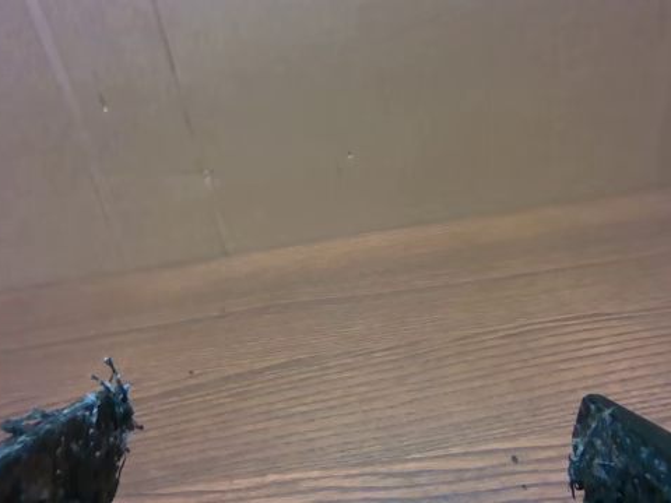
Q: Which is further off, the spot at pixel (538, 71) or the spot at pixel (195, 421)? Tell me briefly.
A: The spot at pixel (538, 71), I'd say.
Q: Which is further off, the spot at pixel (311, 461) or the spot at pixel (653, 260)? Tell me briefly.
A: The spot at pixel (653, 260), I'd say.
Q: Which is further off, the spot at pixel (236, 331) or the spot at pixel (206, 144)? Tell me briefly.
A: The spot at pixel (206, 144), I'd say.
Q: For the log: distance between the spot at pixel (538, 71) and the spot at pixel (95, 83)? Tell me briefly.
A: Just about 54.1 centimetres.
